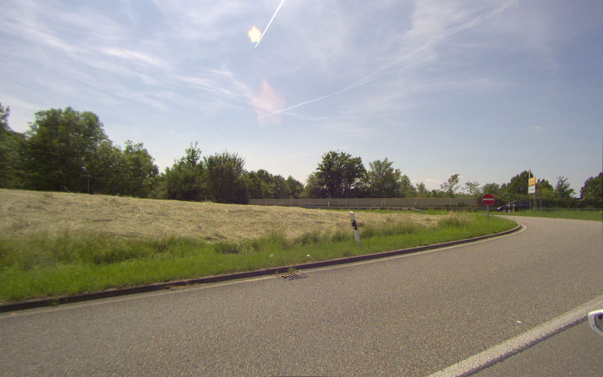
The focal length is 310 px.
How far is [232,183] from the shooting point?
40.2m

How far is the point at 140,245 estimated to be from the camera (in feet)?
24.2

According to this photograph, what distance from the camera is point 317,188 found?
60.3 m

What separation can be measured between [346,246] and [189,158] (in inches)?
1440

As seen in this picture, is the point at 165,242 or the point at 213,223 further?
the point at 213,223

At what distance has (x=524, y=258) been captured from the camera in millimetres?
7281

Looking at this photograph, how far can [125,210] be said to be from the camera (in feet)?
34.9

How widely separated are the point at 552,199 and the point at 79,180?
2272 inches

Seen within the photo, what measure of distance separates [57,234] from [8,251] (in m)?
0.89

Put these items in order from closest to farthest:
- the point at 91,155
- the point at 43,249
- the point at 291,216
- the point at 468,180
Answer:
the point at 43,249, the point at 291,216, the point at 91,155, the point at 468,180

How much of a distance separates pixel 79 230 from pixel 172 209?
3803 mm

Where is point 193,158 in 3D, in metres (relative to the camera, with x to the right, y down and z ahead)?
(-14.25, -4.02, 40.06)

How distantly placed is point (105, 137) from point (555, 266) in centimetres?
4098

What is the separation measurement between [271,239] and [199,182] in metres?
29.4

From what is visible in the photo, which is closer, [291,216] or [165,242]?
[165,242]

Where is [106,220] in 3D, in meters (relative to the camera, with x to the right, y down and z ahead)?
(-6.00, 0.85, 9.41)

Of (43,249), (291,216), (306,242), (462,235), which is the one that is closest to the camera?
(43,249)

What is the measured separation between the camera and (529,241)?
9.76 meters

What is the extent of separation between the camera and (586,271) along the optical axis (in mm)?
6047

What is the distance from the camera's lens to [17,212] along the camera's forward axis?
8.96 meters

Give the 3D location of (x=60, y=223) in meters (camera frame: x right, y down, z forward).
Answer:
(-6.74, 0.86, 8.55)

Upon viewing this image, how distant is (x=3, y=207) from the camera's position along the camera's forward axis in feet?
30.4

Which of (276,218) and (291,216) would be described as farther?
(291,216)
